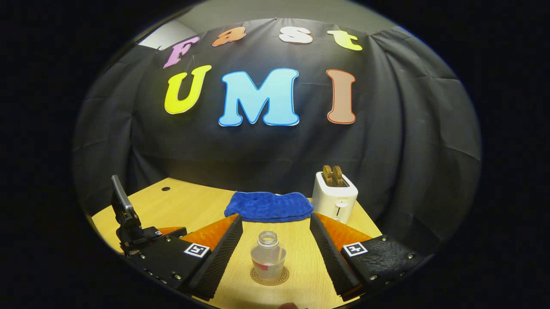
1. Report the depth value at point [250, 231].
36.7 cm
2. Report the depth value at point [258, 99].
50.9 cm
3. Report the depth value at point [279, 136].
53.4 cm
4. Report the depth value at point [307, 157].
54.5 cm
